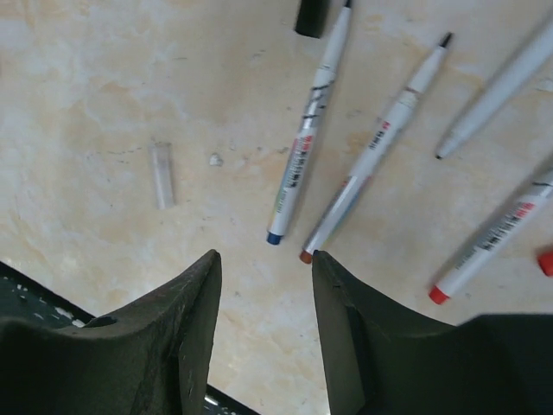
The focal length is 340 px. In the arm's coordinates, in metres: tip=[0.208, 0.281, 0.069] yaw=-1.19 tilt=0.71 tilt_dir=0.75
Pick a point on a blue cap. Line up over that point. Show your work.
Blue cap: at (273, 239)
Spot straight below the gripper: (297, 224)
Error right in the image ≈ -0.012 m
Error up in the image ≈ -0.008 m
Image right, in the arm's axes = (cos(yaw), sin(yaw)) = (cos(-1.19), sin(-1.19)) = (0.372, -0.928)
Image up, in the arm's axes = (-sin(yaw), cos(yaw)) = (0.928, 0.372)
Move = error right × image right + error up × image up = -0.012 × (0.372, -0.928) + (-0.008) × (0.928, 0.372) = (-0.012, 0.008) m
Goal = tip + move = (0.208, 0.281) + (-0.012, 0.008) = (0.196, 0.289) m
Distance to move = √((-0.012)² + 0.008²) = 0.014 m
Lined up before the move (within 0.02 m)? 0.014 < 0.02, so yes
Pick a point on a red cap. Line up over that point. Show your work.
Red cap: at (436, 296)
Spot straight below the gripper: (297, 224)
Error right in the image ≈ 0.080 m
Error up in the image ≈ -0.032 m
Image right, in the arm's axes = (cos(yaw), sin(yaw)) = (cos(-1.19), sin(-1.19)) = (0.372, -0.928)
Image up, in the arm's axes = (-sin(yaw), cos(yaw)) = (0.928, 0.372)
Move = error right × image right + error up × image up = 0.080 × (0.372, -0.928) + (-0.032) × (0.928, 0.372) = (0.000, -0.086) m
Goal = tip + move = (0.208, 0.281) + (0.000, -0.086) = (0.208, 0.195) m
Distance to move = √(0.000² + (-0.086)²) = 0.086 m
Lined up before the move (within 0.02 m)? 0.086 ≥ 0.02, so no
